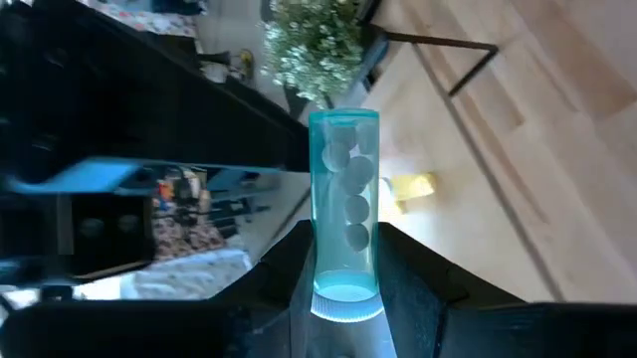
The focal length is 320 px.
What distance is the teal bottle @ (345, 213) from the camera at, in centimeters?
9.0 centimeters.

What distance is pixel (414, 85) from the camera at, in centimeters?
32.8 centimeters.

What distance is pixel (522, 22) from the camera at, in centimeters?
36.2 centimeters.

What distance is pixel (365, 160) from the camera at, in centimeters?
8.9 centimeters.

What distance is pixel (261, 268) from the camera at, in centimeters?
7.1 centimeters.

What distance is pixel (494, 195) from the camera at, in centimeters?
26.6 centimeters.

